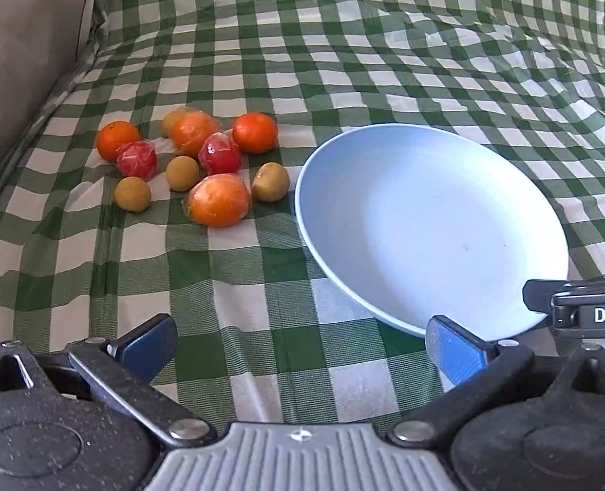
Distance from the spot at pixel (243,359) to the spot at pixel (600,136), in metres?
0.518 m.
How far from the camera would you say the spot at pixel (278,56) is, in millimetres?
438 mm.
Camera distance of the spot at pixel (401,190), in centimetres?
28.6 cm.
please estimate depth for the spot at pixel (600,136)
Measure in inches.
15.2 in.
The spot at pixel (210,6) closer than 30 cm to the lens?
No.
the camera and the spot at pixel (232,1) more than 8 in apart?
Yes.
